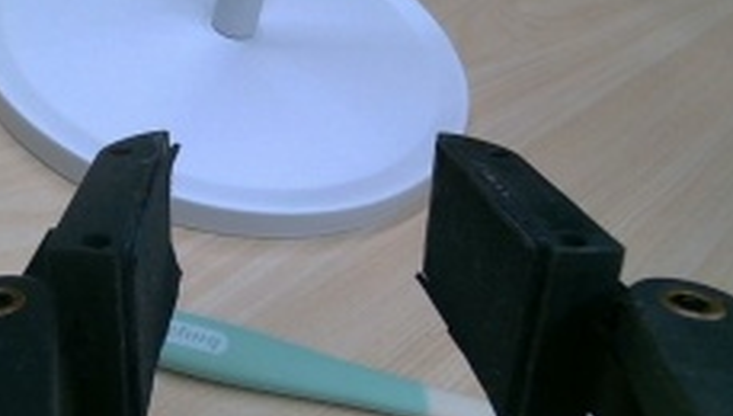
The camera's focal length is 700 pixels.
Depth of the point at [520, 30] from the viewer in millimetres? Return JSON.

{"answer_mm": 388}

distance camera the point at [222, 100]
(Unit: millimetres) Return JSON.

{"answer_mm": 249}

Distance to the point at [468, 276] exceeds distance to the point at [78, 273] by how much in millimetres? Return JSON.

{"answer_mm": 26}

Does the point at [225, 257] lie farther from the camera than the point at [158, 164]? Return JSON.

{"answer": true}

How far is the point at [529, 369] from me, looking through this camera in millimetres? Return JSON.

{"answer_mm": 87}

